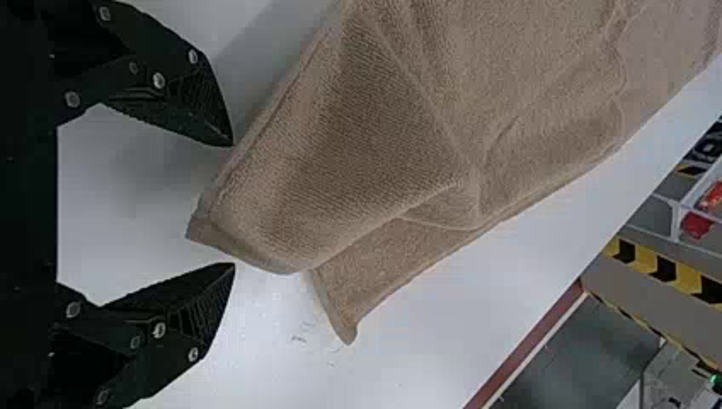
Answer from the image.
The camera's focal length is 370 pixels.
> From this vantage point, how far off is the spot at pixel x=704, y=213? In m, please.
1.601
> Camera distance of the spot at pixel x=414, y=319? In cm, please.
35.8
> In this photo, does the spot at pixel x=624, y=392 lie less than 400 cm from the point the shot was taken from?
no
